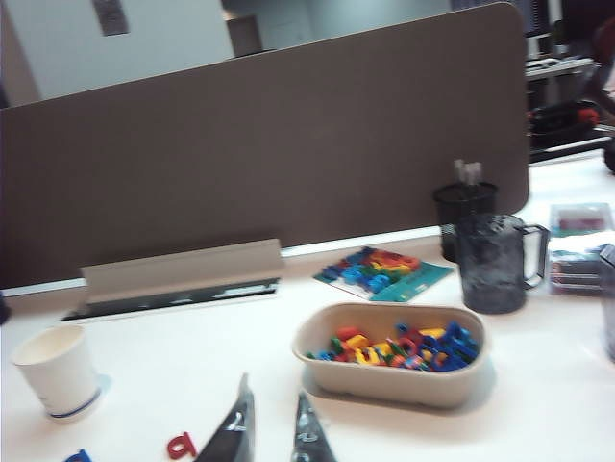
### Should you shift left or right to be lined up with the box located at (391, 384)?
right

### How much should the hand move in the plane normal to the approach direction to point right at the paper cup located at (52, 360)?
left by 26cm and down by 26cm

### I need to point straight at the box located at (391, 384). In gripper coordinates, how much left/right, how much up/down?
right by 7cm and down by 24cm

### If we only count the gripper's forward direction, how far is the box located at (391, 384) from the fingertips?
20cm

